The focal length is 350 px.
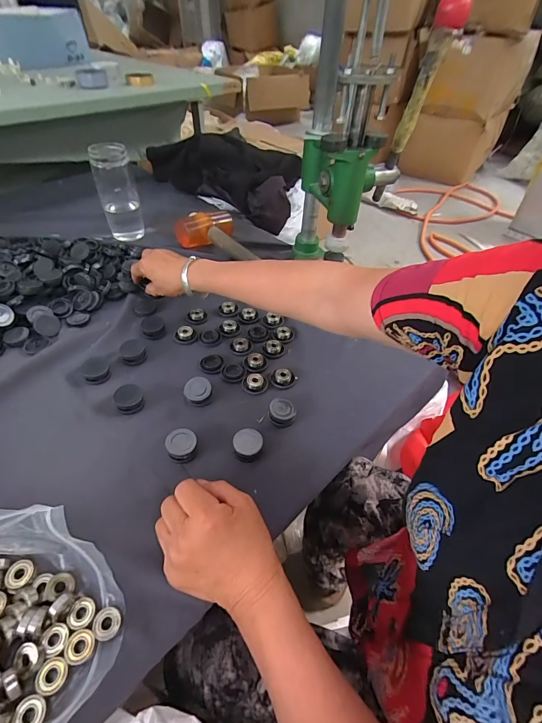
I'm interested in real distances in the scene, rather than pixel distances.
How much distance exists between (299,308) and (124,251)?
39.6cm

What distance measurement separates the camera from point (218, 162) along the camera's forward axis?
808 mm

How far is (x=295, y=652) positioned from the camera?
25.8cm

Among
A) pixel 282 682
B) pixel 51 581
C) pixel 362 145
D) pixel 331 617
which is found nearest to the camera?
pixel 282 682

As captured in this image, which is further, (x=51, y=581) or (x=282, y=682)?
(x=51, y=581)

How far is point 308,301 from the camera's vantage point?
0.410 metres

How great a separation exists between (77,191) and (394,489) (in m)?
1.020

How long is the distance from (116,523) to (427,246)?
192.5cm

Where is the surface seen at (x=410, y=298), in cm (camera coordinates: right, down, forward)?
(11.9, -5.4, 30.1)

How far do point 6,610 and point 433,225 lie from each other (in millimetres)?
2283

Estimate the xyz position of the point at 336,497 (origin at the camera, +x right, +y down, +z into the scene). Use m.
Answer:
(0.084, 0.174, 0.452)

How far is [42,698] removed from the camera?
256mm

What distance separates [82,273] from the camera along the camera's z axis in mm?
566

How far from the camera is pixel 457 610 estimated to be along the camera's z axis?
253mm

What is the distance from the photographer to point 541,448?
0.200 m

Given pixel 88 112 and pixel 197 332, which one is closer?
pixel 197 332

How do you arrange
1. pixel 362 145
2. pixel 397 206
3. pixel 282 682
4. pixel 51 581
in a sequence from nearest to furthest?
pixel 282 682 < pixel 51 581 < pixel 362 145 < pixel 397 206

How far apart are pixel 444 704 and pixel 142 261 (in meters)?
0.575

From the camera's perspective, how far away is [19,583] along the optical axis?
29.6cm

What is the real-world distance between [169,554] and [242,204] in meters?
0.729

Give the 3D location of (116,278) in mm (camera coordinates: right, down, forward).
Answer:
(-266, -144, 607)

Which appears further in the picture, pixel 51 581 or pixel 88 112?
pixel 88 112

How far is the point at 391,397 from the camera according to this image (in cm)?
46.5
